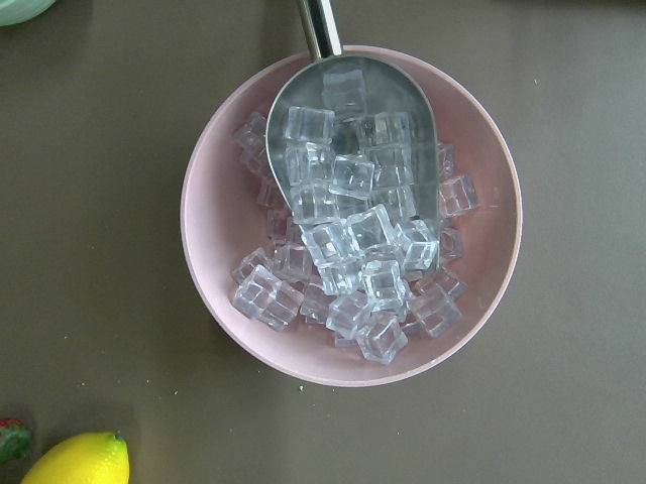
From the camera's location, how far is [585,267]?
370 mm

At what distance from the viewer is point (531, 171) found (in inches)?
14.57

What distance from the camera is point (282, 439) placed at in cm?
36.8

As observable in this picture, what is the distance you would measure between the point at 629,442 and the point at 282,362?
0.973 feet

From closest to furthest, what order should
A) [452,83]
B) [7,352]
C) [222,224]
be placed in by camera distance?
[452,83] < [222,224] < [7,352]

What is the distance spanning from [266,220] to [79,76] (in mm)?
192

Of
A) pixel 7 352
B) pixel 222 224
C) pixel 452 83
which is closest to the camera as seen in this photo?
pixel 452 83

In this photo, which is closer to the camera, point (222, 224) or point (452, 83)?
point (452, 83)

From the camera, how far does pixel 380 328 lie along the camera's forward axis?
288mm

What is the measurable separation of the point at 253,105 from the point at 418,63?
0.10 m

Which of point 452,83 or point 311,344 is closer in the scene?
point 452,83

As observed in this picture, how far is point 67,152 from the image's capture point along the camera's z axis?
36.9 centimetres

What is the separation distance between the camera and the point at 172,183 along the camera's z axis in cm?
37.0

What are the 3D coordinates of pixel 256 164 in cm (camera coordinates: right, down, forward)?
(-4.6, -5.2, 31.7)

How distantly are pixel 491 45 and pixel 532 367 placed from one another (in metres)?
0.26

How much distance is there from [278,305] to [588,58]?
313 millimetres

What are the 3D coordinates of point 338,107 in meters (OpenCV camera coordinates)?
(0.009, -0.080, 0.279)

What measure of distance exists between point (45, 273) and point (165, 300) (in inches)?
3.81

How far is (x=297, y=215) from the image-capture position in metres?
0.28

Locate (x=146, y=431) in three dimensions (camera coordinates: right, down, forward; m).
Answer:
(-0.140, 0.150, 0.367)

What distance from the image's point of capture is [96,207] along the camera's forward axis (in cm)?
36.9

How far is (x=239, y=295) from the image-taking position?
29.4 centimetres
